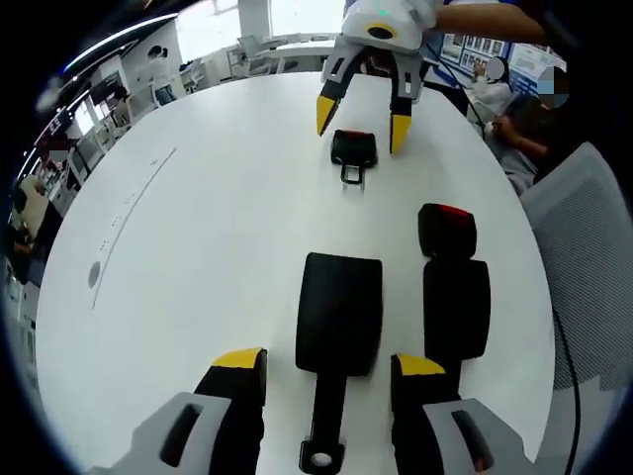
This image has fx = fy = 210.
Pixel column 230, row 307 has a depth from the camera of 15.0 cm.
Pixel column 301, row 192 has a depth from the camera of 20.2 cm.
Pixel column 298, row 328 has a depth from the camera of 11.8 cm.
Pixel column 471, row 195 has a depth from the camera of 20.8 cm.
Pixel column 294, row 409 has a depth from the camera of 11.6 cm.
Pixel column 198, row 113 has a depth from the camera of 34.5 cm.
